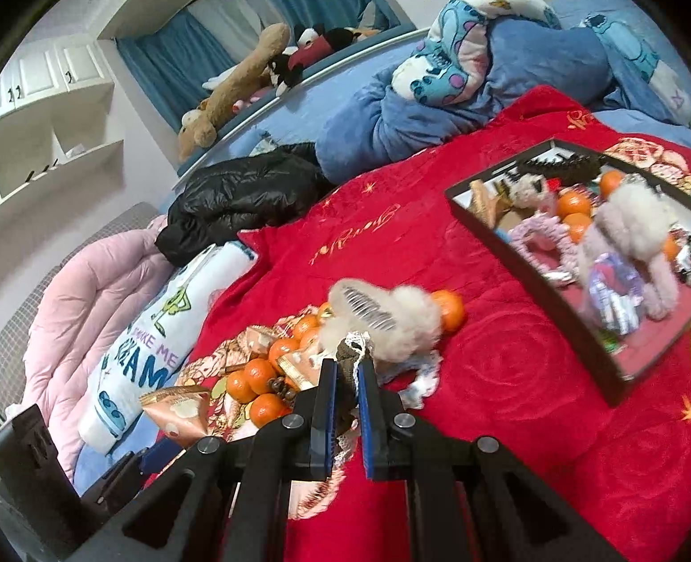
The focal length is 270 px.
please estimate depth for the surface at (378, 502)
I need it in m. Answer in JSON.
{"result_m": 0.132}
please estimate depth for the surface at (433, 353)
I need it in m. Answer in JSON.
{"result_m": 0.202}
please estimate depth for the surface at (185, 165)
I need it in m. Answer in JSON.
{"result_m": 1.233}
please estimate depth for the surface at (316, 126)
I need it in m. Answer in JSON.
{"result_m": 1.132}
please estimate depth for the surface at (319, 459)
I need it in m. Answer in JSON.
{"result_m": 0.063}
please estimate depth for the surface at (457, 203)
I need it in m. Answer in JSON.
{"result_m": 0.298}
